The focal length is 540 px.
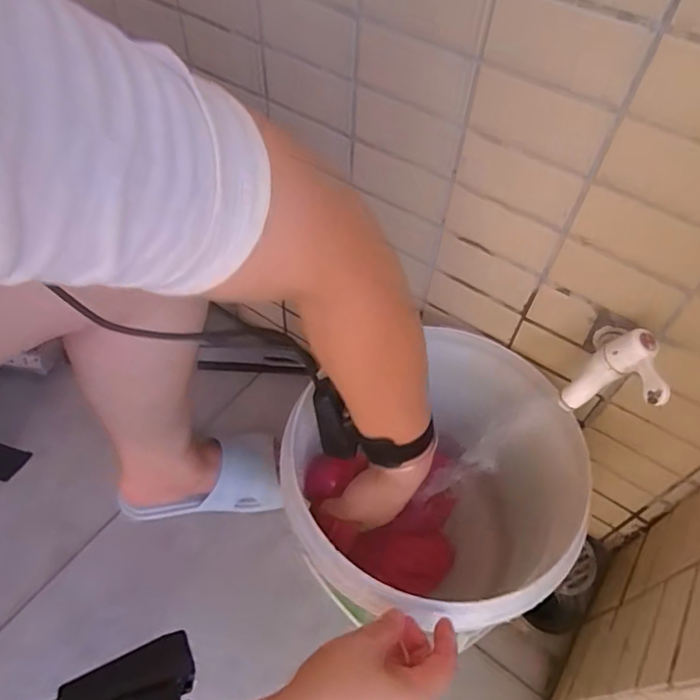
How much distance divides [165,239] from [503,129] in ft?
0.92

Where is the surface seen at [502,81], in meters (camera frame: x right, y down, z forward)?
(0.105, -0.185, 0.372)

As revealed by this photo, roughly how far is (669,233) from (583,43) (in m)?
0.14

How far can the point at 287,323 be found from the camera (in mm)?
783

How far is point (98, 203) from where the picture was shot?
0.603 ft

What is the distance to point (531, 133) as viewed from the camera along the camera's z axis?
0.38m

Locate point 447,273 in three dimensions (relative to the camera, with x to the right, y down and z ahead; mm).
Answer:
(95, -74, 528)

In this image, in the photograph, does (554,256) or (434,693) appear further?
(554,256)

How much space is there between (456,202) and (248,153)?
270mm

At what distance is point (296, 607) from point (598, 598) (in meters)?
0.35

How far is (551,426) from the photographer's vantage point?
0.49 m

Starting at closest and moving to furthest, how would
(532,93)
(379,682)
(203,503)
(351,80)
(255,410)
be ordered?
(379,682) → (532,93) → (351,80) → (203,503) → (255,410)

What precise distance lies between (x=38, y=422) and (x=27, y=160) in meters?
0.77

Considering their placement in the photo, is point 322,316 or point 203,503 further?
point 203,503

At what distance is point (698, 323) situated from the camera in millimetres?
401

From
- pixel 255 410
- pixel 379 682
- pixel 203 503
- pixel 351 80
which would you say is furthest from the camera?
pixel 255 410

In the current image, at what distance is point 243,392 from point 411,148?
467mm

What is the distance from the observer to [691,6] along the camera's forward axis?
0.28 meters

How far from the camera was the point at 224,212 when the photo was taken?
0.23 m

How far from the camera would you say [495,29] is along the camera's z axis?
1.152 ft

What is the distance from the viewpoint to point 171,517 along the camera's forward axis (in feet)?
2.25

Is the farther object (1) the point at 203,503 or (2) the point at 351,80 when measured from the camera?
(1) the point at 203,503

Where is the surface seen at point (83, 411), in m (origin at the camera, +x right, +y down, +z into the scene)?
(-0.410, 0.095, 0.834)
